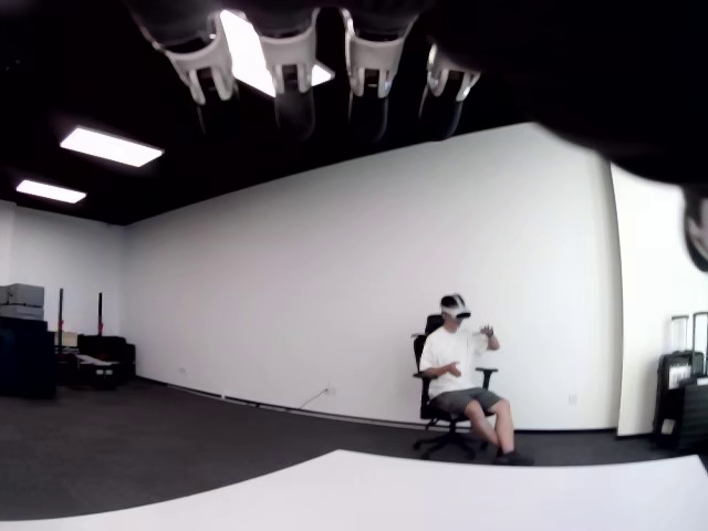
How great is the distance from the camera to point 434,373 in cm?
357.8

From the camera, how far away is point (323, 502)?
67.4 cm

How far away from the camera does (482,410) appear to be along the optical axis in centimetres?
334.9

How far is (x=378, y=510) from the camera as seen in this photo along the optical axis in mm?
645

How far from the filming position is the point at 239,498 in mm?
666

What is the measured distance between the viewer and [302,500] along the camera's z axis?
677mm

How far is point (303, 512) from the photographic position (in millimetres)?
622

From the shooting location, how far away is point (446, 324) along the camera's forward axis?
12.489 ft
